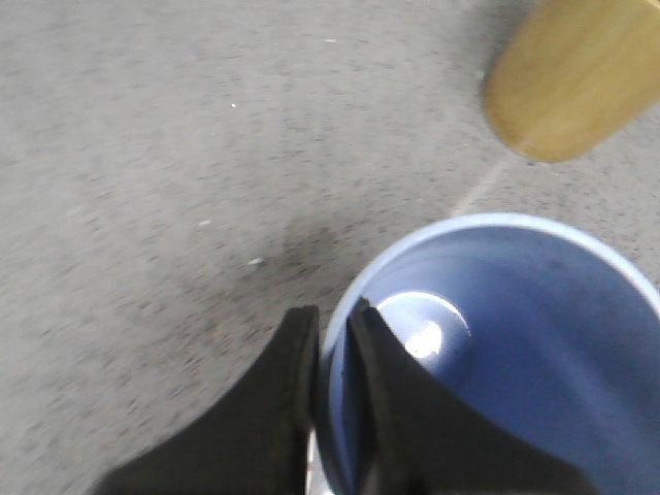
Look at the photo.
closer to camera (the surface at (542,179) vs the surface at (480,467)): The surface at (480,467).
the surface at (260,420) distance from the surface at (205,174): 0.23 meters.
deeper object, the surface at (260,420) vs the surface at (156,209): The surface at (156,209).
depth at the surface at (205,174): 0.29 meters.
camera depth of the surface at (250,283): 0.27 meters.
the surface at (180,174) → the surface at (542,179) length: 0.21 meters.
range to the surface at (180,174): 0.29 meters.
